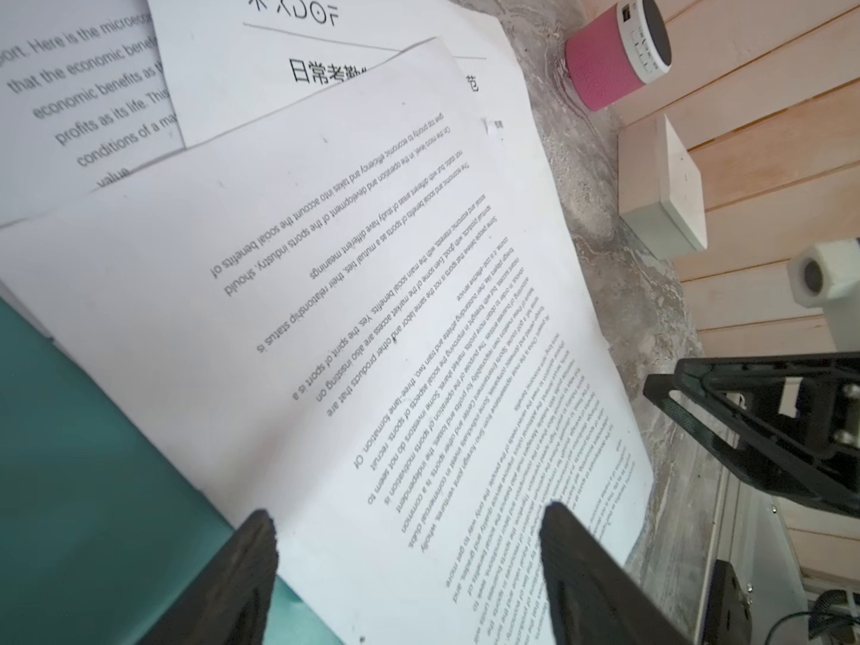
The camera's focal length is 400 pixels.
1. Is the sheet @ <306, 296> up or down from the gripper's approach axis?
You'd move up.
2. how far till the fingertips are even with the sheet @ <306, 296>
6.5 centimeters ahead.
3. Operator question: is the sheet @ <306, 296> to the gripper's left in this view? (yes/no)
Yes.
